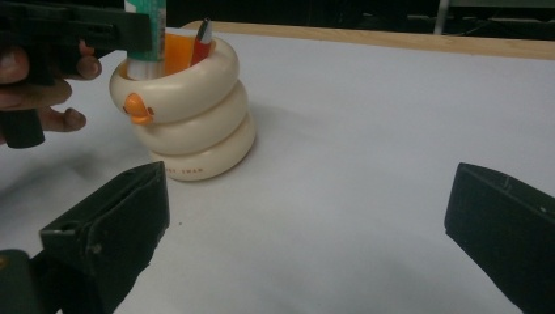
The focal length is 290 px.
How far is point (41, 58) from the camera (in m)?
0.19
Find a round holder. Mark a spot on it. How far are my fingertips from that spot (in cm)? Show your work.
Where the fingertips would meet: pixel (299, 173), depth ≈ 11.2 cm
Round holder: pixel (186, 107), depth ≈ 20.0 cm
Forward = object depth − fingertip depth = 20.0 − 11.2 = 8.8 cm
Right of the fingertips ≈ -7.2 cm
Down from the fingertips ≈ -4.1 cm
Distance = √(forward² + right² + down²) = √(8.8² + (-7.2)² + (-4.1)²) = 12.1 cm
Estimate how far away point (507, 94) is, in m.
0.27
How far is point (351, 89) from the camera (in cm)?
32.5
